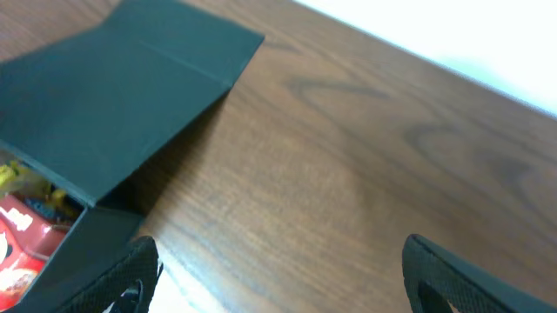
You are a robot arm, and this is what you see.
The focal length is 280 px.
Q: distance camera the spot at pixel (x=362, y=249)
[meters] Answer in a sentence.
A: Looking through the camera, the spot at pixel (x=362, y=249) is about 0.262 meters away.
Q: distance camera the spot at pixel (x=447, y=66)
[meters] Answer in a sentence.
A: Looking through the camera, the spot at pixel (x=447, y=66) is about 0.318 meters away.
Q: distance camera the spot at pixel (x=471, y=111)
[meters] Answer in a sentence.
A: Looking through the camera, the spot at pixel (x=471, y=111) is about 0.296 meters away.
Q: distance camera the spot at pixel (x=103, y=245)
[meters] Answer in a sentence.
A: Looking through the camera, the spot at pixel (x=103, y=245) is about 0.234 meters away.
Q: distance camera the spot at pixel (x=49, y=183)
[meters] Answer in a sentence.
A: Looking through the camera, the spot at pixel (x=49, y=183) is about 0.258 meters away.
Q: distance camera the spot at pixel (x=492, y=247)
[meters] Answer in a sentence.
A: Looking through the camera, the spot at pixel (x=492, y=247) is about 0.256 meters away.
